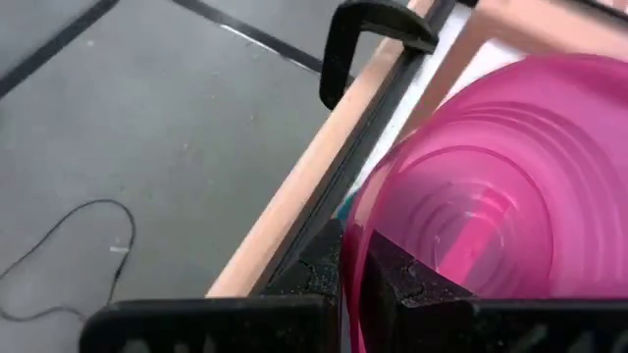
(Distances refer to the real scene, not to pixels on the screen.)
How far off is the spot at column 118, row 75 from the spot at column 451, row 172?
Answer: 152.7 centimeters
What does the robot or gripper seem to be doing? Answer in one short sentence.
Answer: It seems to be gripping a bowl by its rim, perhaps to move it.
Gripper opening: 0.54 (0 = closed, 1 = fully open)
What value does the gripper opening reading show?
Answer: The gripper opening reads 0.54.
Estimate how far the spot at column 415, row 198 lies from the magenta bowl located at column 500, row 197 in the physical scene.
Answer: 4.1 centimeters
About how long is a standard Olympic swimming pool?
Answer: 50 metres
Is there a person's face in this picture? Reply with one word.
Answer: No
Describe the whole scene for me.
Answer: A see-through pink bowl fills much of the right side, with dark gripper fingers at its rim. Beside it is a light wood-coloured edge with a black clamp on it. To the left is a grey floor with dark stripes and a thin dark cable lying on it.
